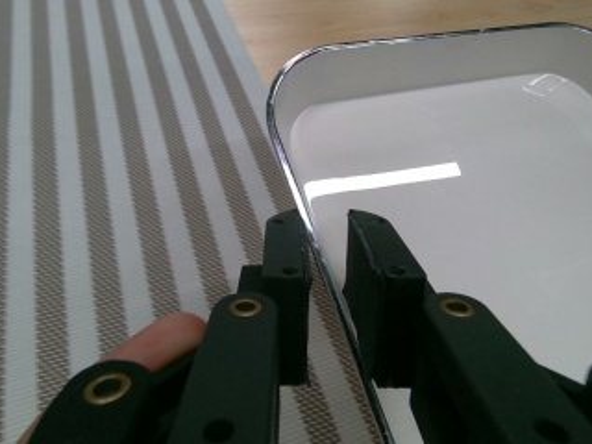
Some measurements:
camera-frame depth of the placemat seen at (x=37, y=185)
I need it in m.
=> 0.199
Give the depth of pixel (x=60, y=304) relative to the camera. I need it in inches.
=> 6.6
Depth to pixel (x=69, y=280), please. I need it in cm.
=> 17.3
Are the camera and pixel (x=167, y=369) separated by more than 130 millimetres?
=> no
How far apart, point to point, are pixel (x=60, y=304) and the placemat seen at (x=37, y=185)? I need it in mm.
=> 69
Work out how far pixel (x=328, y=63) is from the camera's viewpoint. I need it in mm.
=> 209
